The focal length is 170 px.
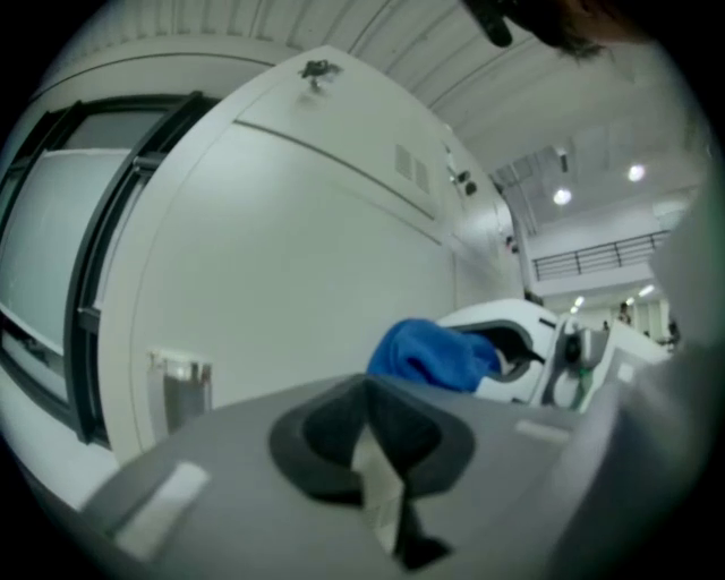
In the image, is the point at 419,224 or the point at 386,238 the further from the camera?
the point at 419,224

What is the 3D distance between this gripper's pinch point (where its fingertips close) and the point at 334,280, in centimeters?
6.9

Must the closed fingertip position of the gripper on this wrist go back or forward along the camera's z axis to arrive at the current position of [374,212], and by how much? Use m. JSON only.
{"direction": "forward", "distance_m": 0.045}

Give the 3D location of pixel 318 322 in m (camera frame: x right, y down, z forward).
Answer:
(-0.031, 0.022, 0.114)

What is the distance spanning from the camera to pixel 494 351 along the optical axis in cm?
11.6

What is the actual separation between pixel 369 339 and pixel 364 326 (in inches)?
0.45

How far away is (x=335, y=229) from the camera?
0.429ft

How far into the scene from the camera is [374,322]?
138 millimetres

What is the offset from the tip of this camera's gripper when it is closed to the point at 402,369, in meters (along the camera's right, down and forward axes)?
(0.020, 0.004, 0.004)

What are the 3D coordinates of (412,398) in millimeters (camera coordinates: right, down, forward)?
(23, 51, 71)

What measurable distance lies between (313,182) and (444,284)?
18.1cm

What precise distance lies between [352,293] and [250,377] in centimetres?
9.0

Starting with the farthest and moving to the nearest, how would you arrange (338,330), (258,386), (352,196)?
(352,196) > (338,330) > (258,386)

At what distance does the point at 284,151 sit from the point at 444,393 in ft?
0.671

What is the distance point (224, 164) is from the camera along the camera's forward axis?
0.289 ft

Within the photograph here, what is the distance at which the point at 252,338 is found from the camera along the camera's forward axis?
0.090 meters

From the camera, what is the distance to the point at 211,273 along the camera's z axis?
0.268 ft

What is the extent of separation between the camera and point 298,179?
0.118 metres

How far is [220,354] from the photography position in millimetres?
79

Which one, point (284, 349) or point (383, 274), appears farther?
point (383, 274)

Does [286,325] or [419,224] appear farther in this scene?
[419,224]

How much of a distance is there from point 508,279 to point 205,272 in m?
0.595

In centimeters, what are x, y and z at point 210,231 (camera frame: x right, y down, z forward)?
(-9.6, -3.7, 8.3)

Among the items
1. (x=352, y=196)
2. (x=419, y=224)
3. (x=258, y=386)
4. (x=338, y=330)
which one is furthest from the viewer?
(x=419, y=224)

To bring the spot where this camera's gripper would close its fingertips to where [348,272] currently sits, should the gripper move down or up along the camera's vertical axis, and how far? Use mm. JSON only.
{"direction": "up", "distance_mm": 67}

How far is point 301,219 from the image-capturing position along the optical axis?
117 mm

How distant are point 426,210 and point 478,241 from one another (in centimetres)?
17.1
